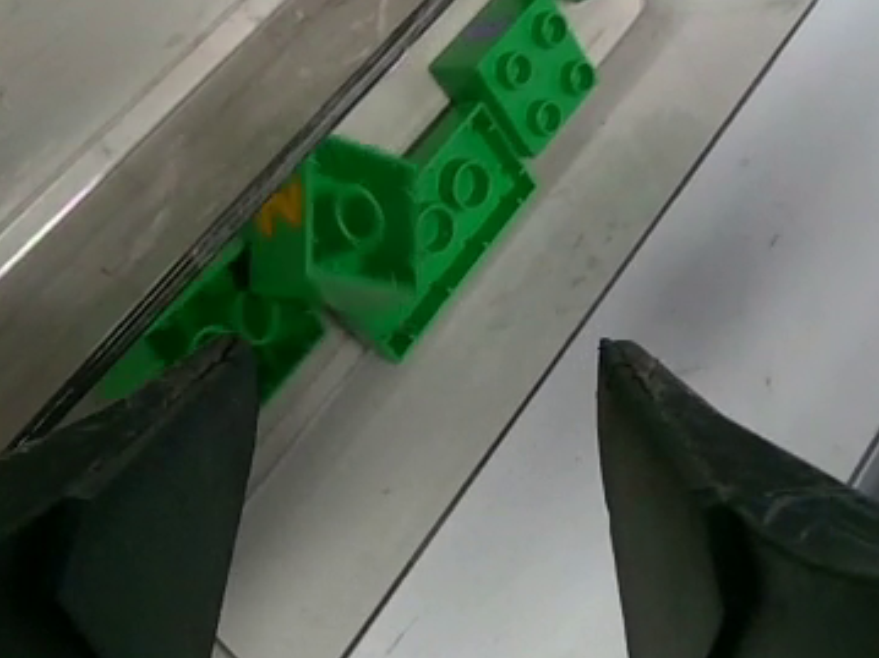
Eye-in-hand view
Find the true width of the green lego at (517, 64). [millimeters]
Approximately 36 mm.
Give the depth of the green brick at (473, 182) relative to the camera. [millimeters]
Approximately 252 mm.
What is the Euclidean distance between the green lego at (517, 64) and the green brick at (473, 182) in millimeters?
Approximately 32 mm.
